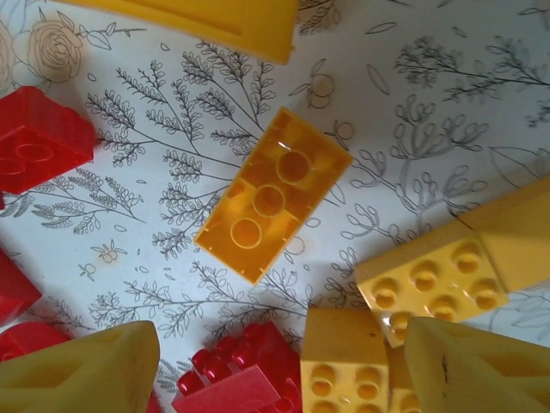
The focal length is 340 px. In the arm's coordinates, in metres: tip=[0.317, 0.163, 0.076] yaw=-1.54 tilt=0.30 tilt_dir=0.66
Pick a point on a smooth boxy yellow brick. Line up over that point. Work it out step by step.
Smooth boxy yellow brick: pixel (342, 357)
Spot straight below the gripper: (303, 257)
Gap right in the image ≈ 0.017 m
Gap up in the image ≈ -0.026 m
Image right, in the arm's axes = (cos(yaw), sin(yaw)) = (cos(-1.54), sin(-1.54)) = (0.031, -1.000)
Image up, in the arm's axes = (-sin(yaw), cos(yaw)) = (1.000, 0.031)
Move = gap right · image right + gap up · image up = 0.017 · (0.031, -1.000) + (-0.026) · (1.000, 0.031) = (-0.025, -0.018) m
Target = tip + move = (0.317, 0.163) + (-0.025, -0.018) = (0.292, 0.145) m
Distance to move = √((-0.025)² + (-0.018)²) = 0.031 m
Already lined up (within 0.02 m)? 0.031 ≥ 0.02, so no
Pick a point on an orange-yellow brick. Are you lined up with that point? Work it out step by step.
Orange-yellow brick: pixel (440, 275)
Spot straight below the gripper: (303, 257)
Gap right in the image ≈ 0.053 m
Gap up in the image ≈ 0.002 m
Image right, in the arm's axes = (cos(yaw), sin(yaw)) = (cos(-1.54), sin(-1.54)) = (0.031, -1.000)
Image up, in the arm's axes = (-sin(yaw), cos(yaw)) = (1.000, 0.031)
Move = gap right · image right + gap up · image up = 0.053 · (0.031, -1.000) + 0.002 · (1.000, 0.031) = (0.004, -0.053) m
Target = tip + move = (0.317, 0.163) + (0.004, -0.053) = (0.321, 0.110) m
Distance to move = √(0.004² + (-0.053)²) = 0.053 m
Lined up (within 0.02 m)? 0.053 ≥ 0.02, so no
